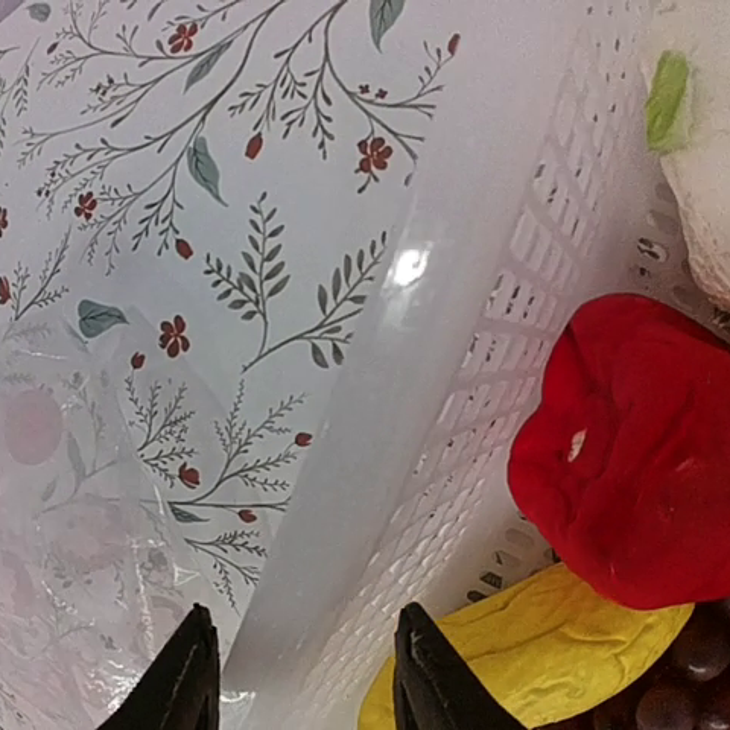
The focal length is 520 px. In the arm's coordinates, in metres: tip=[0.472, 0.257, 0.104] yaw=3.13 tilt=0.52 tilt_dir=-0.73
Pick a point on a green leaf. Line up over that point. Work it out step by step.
Green leaf: pixel (99, 318)
Going straight down, the gripper lands at: (407, 479)
Offset right in the image ≈ -0.141 m
Offset up in the image ≈ 0.059 m
Image right, in the arm's axes = (cos(yaw), sin(yaw)) = (cos(3.13), sin(3.13)) = (-1.000, 0.012)
Image up, in the arm's axes = (-sin(yaw), cos(yaw)) = (-0.012, -1.000)
Move = offset right × image right + offset up × image up = -0.141 × (-1.000, 0.012) + 0.059 × (-0.012, -1.000) = (0.140, -0.061) m
New position = tip + move = (0.472, 0.257) + (0.140, -0.061) = (0.612, 0.196) m
Distance to move = √(0.140² + (-0.061)²) = 0.153 m
Already lined up (within 0.02 m)? 0.153 ≥ 0.02, so no
